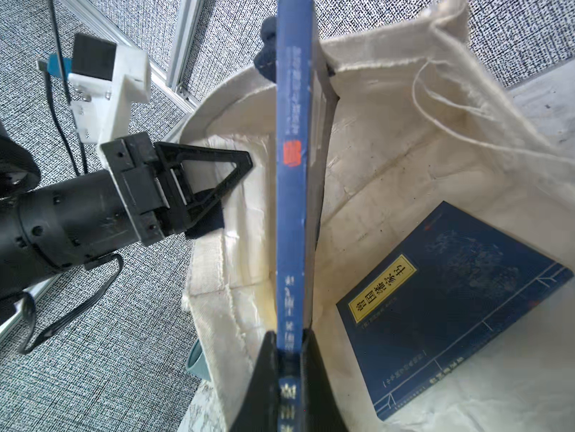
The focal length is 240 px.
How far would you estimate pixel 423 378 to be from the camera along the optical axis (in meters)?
0.208

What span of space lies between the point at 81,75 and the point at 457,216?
32.9 cm

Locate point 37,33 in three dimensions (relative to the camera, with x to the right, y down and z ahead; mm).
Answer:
(-612, -415, 583)

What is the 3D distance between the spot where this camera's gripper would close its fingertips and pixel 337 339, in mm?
221

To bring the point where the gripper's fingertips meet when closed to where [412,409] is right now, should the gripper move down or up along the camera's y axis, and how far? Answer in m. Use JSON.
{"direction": "down", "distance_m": 0.103}

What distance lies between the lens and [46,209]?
0.529 feet

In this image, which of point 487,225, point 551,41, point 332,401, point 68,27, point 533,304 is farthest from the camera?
point 68,27

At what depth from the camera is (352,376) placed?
25.7 centimetres

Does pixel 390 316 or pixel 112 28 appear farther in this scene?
pixel 112 28

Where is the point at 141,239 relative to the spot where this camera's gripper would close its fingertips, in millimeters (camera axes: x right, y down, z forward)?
(-100, -34, 67)

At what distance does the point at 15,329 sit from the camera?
1.562 ft

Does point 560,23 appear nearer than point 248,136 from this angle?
No

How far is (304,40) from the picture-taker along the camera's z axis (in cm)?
5.9

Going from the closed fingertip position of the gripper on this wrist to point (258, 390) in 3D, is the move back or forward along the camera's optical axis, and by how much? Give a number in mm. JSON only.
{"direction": "back", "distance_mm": 29}

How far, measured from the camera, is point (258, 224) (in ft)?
0.722

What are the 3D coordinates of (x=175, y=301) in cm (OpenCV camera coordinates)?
(-29.0, 20.5, 62.9)

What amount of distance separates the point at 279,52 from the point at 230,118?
0.164 m

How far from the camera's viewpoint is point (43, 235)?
0.161m

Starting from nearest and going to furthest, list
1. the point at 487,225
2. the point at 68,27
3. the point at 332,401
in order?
the point at 332,401, the point at 487,225, the point at 68,27

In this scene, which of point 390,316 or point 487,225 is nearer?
point 487,225

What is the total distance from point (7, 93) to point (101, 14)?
0.975ft

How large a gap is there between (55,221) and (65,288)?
1.649 feet

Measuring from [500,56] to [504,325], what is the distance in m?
0.353

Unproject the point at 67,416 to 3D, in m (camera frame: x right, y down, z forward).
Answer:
(-0.435, 0.369, 0.489)

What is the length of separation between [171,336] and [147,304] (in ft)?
0.316

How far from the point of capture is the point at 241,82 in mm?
176

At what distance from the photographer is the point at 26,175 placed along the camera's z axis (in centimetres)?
16.6
